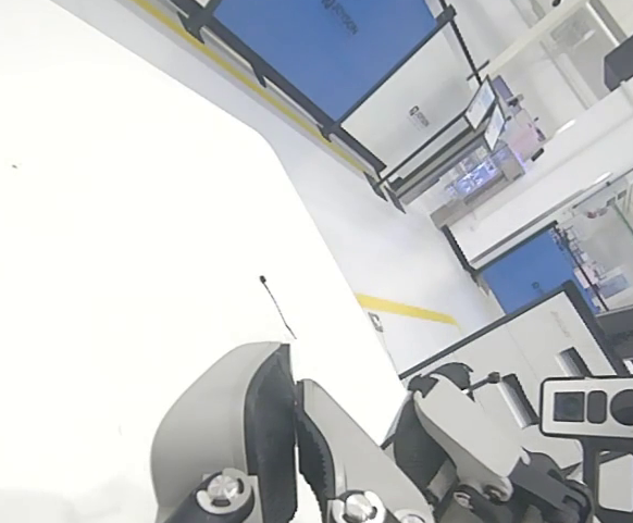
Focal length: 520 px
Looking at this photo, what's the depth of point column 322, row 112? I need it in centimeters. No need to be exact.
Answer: 338
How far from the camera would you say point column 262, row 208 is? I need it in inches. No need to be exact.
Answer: 24
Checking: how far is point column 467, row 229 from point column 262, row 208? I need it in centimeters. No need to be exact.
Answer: 381
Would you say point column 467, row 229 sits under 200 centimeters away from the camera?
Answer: No.
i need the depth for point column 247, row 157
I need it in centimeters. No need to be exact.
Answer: 65
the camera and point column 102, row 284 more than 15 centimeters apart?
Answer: Yes.
